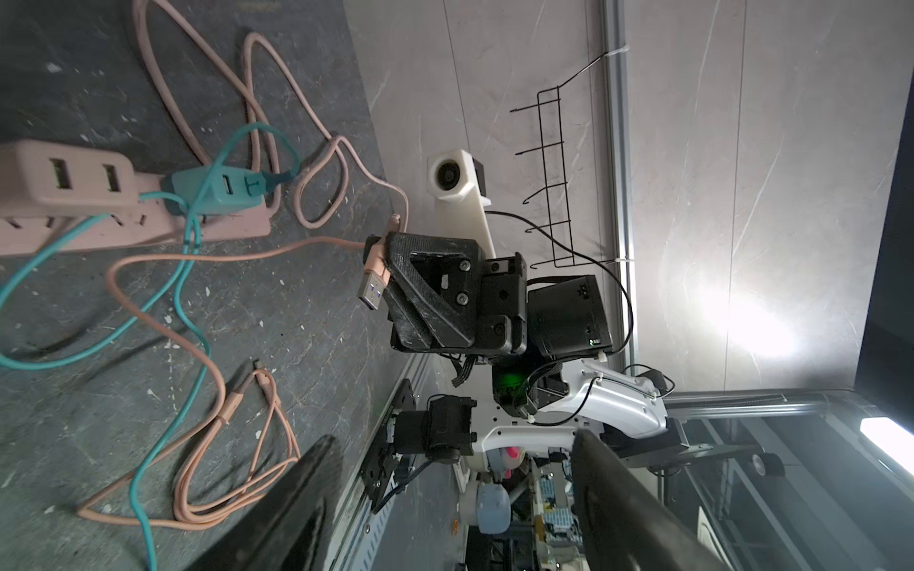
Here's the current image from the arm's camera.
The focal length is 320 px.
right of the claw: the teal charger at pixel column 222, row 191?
no

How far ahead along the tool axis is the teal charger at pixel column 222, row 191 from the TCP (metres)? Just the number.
0.155

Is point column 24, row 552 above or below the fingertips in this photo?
below

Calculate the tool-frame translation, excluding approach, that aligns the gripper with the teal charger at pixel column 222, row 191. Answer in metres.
left by 0.158; up by 0.037

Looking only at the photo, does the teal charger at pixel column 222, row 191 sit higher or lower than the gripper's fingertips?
higher

